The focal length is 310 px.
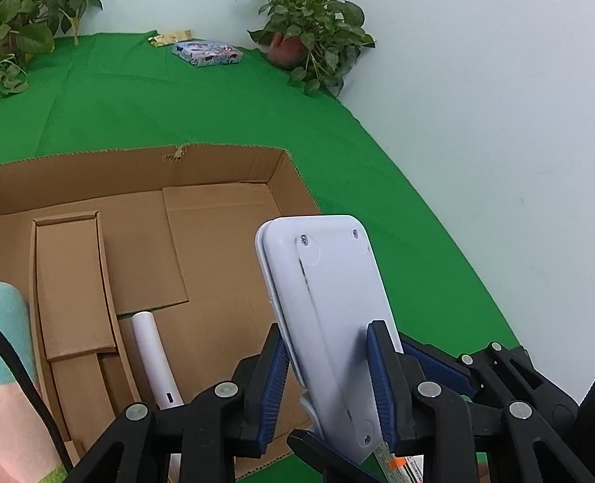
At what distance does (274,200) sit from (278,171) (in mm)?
54

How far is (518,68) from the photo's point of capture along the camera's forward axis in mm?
538

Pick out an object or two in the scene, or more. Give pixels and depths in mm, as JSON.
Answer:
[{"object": "small patterned packet", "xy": [207, 53], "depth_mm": 833}, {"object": "open cardboard box", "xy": [139, 184], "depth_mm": 424}, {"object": "white cylinder", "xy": [154, 364], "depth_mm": 270}]

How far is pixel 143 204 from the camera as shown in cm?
42.7

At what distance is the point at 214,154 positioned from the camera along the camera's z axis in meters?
0.458

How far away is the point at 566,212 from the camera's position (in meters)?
0.508

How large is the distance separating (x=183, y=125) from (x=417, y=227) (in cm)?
60.6

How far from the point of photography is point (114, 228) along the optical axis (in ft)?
1.252

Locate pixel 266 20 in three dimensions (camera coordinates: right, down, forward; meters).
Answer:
(-0.153, -0.906, 1.023)

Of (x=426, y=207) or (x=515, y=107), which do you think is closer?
(x=515, y=107)

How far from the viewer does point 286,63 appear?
40.90 inches

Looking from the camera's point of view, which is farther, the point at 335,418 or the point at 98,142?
the point at 98,142

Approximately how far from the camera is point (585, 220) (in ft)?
1.530

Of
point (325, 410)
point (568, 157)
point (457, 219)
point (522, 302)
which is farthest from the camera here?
point (457, 219)

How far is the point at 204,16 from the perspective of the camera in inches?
36.16

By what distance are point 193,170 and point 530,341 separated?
0.864 meters

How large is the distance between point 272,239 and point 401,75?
0.976 meters

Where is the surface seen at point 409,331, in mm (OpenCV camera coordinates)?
(197, 161, 507)
